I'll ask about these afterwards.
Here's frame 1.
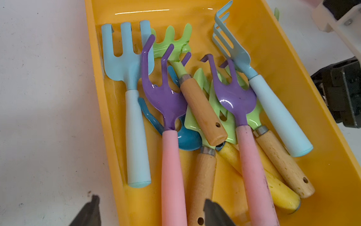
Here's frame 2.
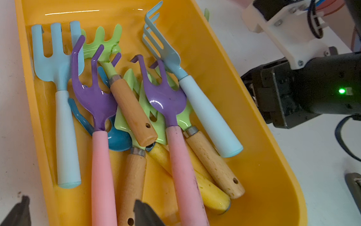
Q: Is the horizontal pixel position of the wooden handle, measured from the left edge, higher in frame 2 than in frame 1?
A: no
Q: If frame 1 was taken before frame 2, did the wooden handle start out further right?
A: yes
